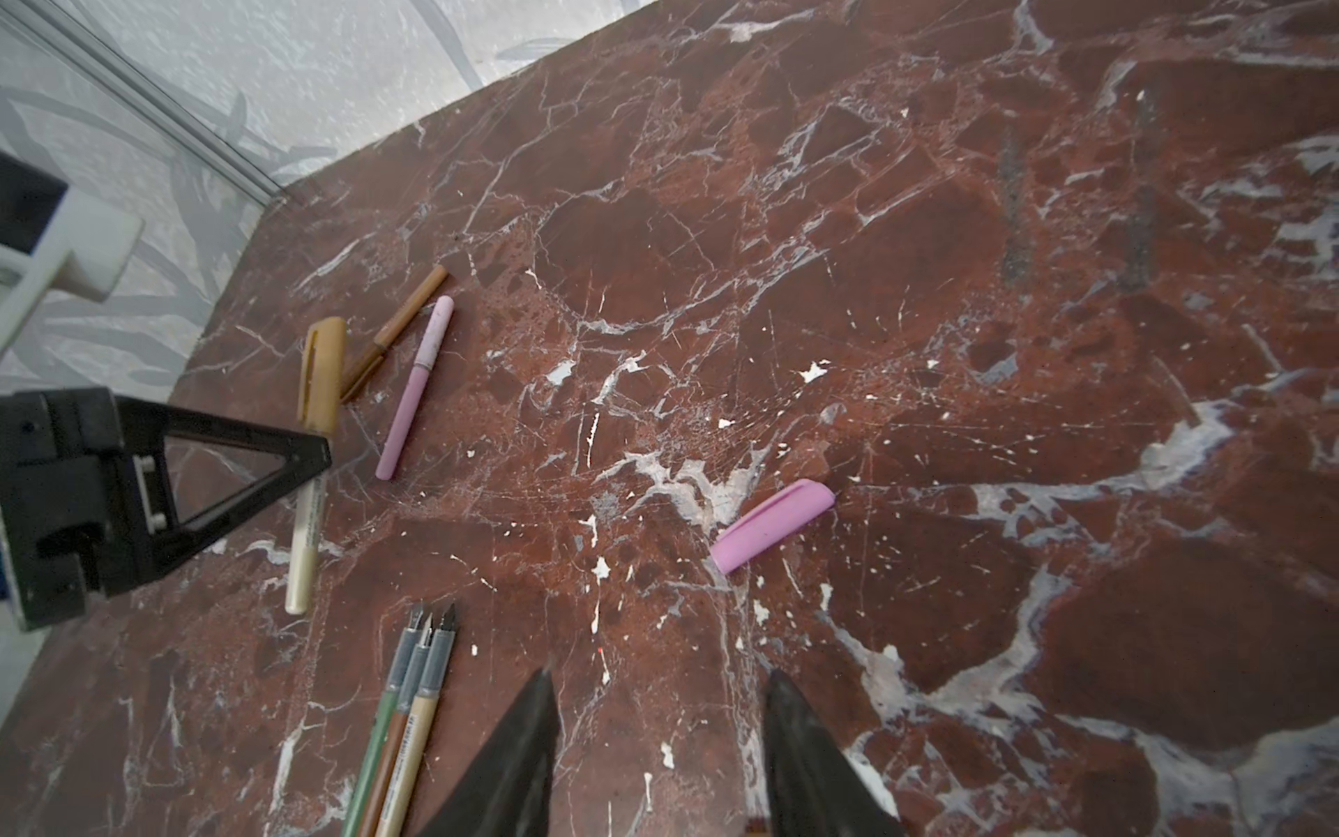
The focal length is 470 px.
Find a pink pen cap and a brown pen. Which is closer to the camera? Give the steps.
Pink pen cap: at (802, 501), depth ≈ 20.6 cm
Brown pen: at (388, 335), depth ≈ 39.1 cm
Compare the depths: 20.6 < 39.1
Answer: pink pen cap
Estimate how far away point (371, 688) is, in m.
0.272
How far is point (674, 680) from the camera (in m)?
0.208
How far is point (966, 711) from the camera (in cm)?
16.5
